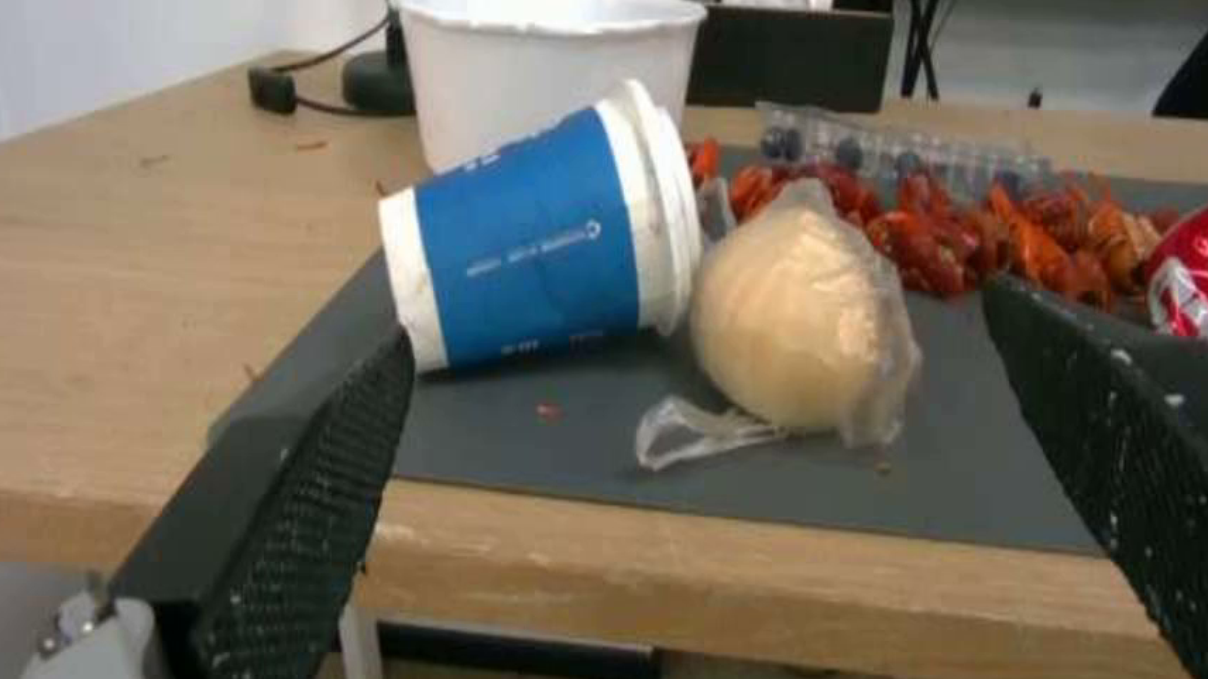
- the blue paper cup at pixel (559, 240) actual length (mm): 125
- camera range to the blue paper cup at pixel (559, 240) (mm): 276
